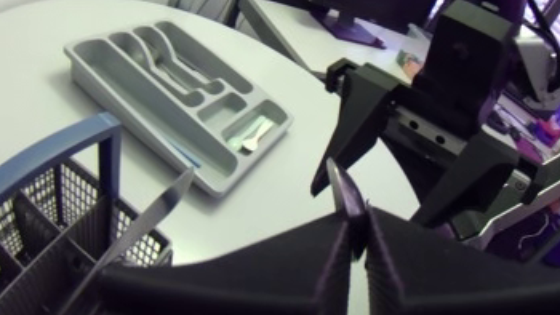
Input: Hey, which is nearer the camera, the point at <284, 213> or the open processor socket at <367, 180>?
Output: can't see any open processor socket
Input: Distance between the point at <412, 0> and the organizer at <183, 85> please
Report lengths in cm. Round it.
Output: 118
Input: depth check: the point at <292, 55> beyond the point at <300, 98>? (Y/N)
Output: Y
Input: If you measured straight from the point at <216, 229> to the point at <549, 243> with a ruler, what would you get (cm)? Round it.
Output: 187
